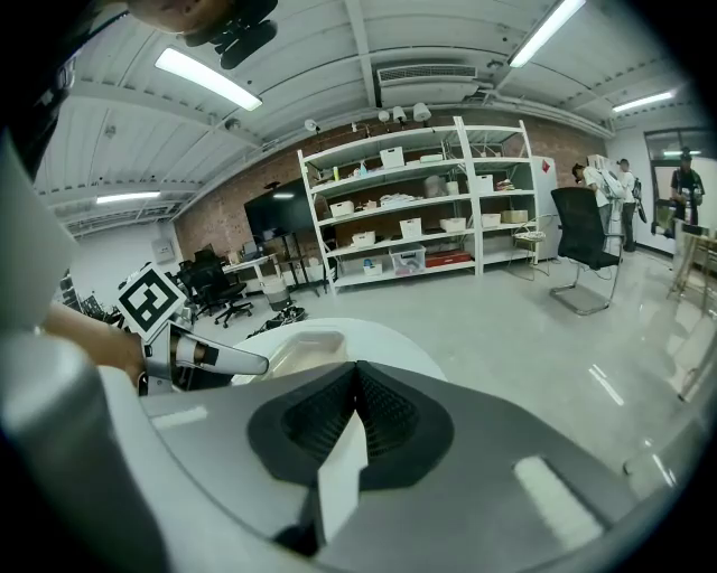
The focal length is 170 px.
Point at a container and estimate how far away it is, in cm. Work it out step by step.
Pixel: (409, 257)
Opposite edges: (393, 263), (425, 256)
Size in the image = √((425 - 393)² + (263 - 256)²) = 33 px
Actual size ≈ 41.9 cm
Distance = focal length · actual size / size in the image = 170 · 41.9 / 33 = 215.8 cm
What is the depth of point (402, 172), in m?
2.02
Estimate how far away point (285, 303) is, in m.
2.42
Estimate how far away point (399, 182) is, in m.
2.48
